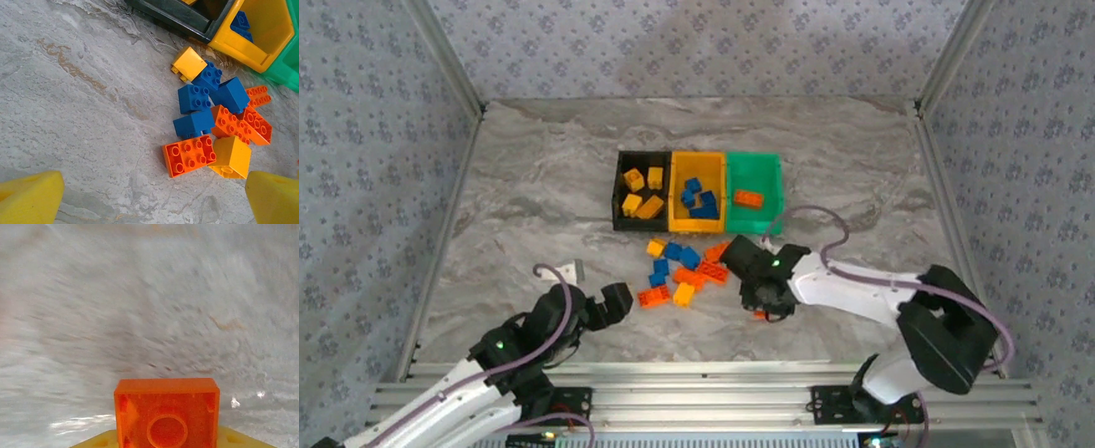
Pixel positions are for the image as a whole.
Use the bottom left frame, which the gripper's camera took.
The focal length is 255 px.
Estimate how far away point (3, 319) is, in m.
0.11
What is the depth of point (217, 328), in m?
0.11
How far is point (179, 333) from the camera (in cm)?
10.7
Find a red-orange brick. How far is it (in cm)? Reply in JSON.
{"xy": [167, 441], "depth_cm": 8.3}
